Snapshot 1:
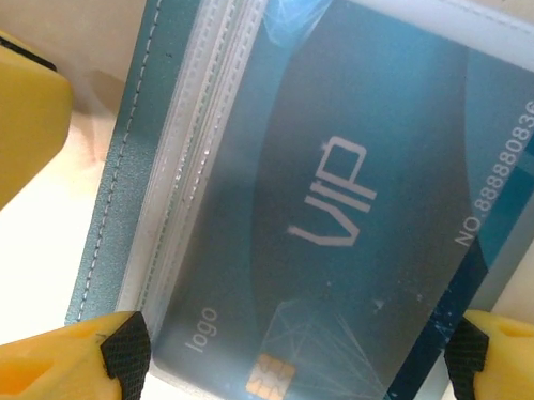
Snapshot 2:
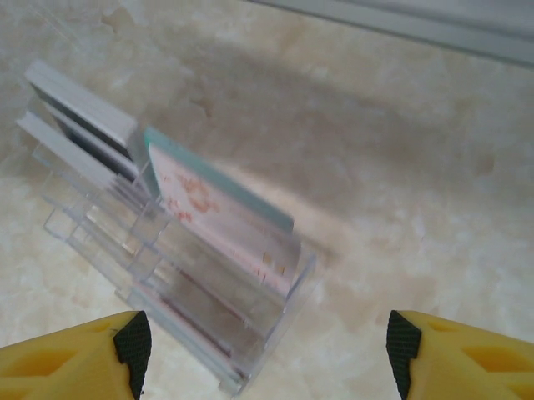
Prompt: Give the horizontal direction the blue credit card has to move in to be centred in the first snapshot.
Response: left

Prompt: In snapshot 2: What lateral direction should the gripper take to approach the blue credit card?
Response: left

